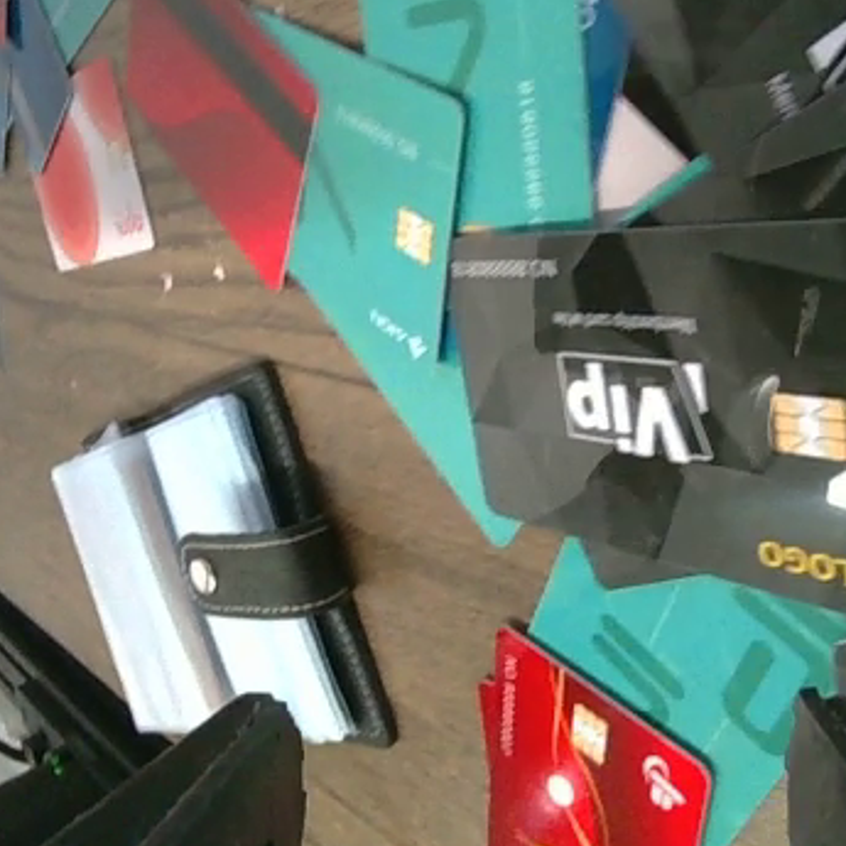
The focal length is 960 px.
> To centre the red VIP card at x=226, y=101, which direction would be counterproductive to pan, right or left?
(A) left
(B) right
(B) right
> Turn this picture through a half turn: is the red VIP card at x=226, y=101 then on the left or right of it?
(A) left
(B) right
(B) right
